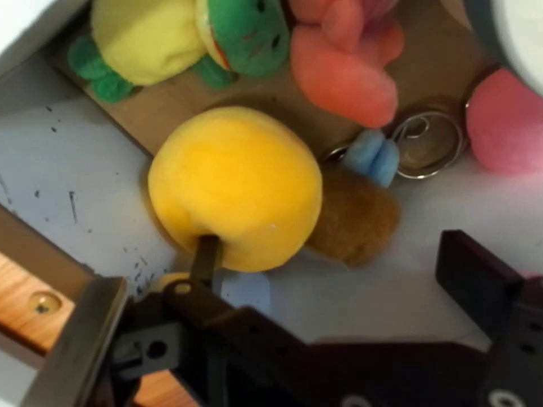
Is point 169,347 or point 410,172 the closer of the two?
point 169,347

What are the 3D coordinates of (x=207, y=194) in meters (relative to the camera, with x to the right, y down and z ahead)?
(-0.022, -0.003, 0.141)

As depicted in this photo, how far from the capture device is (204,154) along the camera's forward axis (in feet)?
0.46

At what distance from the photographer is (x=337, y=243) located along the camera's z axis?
17.5 centimetres

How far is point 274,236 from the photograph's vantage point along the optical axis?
0.15m

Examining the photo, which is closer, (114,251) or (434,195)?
(114,251)

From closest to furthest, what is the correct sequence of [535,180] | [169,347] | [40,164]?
[169,347] < [40,164] < [535,180]

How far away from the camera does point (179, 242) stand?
15.8 cm

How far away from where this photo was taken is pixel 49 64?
0.16 metres

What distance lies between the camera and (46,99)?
0.14 m

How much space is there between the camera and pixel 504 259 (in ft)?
0.48

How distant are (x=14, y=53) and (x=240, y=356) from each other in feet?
0.30

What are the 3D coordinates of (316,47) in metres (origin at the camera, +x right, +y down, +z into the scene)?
(0.014, -0.048, 0.128)

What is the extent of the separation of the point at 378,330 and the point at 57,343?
0.11 metres

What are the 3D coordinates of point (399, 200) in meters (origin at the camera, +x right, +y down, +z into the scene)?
(0.060, -0.001, 0.198)

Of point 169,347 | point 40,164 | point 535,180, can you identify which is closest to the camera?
point 169,347

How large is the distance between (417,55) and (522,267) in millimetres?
91

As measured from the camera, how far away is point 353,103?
129 mm

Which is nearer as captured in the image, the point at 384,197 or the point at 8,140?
the point at 8,140

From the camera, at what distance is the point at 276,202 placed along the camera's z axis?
14.3 cm

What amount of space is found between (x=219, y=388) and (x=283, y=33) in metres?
0.11

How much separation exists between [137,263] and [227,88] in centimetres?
7.9

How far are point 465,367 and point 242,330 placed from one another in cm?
4.5
